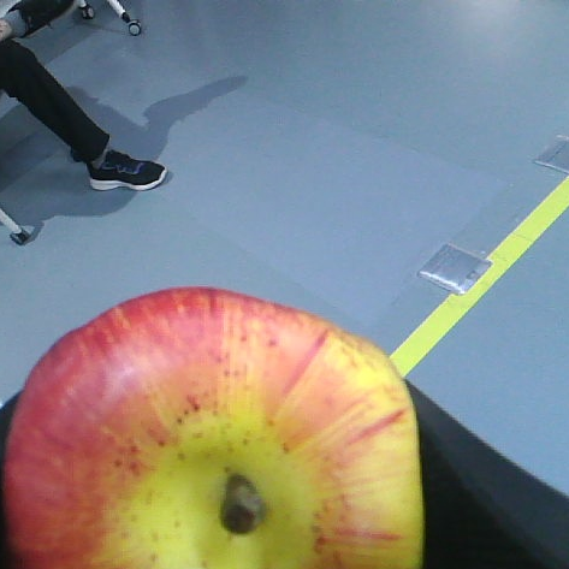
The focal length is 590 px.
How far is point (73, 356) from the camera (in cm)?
9.4
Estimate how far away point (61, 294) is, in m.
1.809
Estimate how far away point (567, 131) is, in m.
1.597
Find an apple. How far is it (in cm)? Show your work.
Location: (207, 432)
Edge pixels: (10, 432), (416, 432)
Size in pixels = 416 − 10 = 406 px
Actual size ≈ 6.3 cm
Depth = focal length × actual size ÷ size in pixels = 590 × 6.3 ÷ 406 = 9.2 cm
